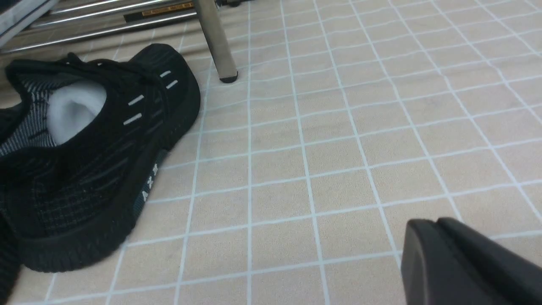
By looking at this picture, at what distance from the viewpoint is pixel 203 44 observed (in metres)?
0.518

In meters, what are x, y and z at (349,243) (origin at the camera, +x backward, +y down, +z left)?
(-0.264, 0.058, -0.048)

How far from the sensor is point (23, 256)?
27.5cm

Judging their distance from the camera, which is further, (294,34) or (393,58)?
(294,34)

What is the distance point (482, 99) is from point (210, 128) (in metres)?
0.254

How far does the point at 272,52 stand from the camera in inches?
18.54

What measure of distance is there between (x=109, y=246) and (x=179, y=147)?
0.385 feet

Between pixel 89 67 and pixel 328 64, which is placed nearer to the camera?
pixel 89 67

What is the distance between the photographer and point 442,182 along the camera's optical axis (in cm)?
28.9

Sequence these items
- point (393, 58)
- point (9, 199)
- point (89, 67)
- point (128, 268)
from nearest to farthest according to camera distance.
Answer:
point (9, 199), point (128, 268), point (89, 67), point (393, 58)

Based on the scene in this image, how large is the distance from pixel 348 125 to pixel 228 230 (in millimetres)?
148

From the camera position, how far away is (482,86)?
1.181 ft

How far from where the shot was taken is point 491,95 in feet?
1.148

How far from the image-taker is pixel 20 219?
25.3 centimetres

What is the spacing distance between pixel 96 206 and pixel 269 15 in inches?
15.11

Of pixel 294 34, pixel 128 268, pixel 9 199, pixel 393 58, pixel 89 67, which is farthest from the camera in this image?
pixel 294 34

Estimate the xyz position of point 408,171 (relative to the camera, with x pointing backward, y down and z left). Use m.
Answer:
(-0.302, 0.009, -0.101)

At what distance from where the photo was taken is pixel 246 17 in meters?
0.557

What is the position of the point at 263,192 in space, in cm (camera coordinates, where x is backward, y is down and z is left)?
(-31.1, 2.6, 1.3)

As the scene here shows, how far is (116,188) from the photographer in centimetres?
28.5

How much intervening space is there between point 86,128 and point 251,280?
0.508 ft

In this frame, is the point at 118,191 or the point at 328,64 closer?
the point at 118,191

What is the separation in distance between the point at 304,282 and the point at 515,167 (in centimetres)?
18.1
